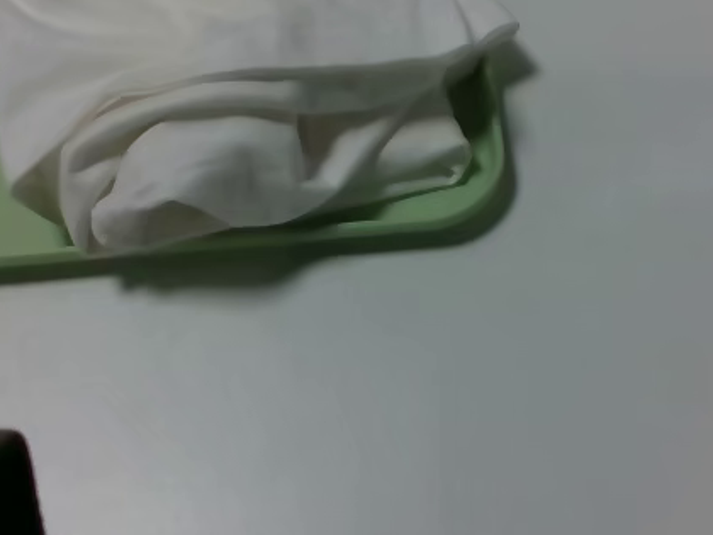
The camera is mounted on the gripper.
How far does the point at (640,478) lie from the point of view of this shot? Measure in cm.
Estimated at 35.4 centimetres.
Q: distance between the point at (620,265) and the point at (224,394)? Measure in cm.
They're about 15.8 centimetres apart.
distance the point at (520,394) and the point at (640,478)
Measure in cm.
Around 5.0 centimetres, point to point.
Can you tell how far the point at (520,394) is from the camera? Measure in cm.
Maybe 37.2 centimetres.
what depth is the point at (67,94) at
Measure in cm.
Around 39.6 centimetres.
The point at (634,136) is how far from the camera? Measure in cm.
It's 42.3 centimetres away.
